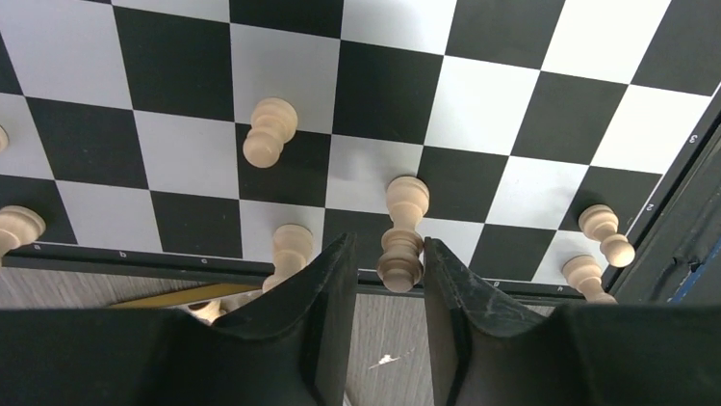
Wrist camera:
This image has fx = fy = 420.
The forward offset of the board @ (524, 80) from the gripper's fingertips along the tool axis is 44 mm.
Of the pale pawn @ (598, 218) and the toppled pawn @ (16, 227), the one with less distance to the fingertips is the pale pawn.
The estimated depth of the dozen pale beige wooden chessmen @ (399, 268) from the camera is 137 mm.
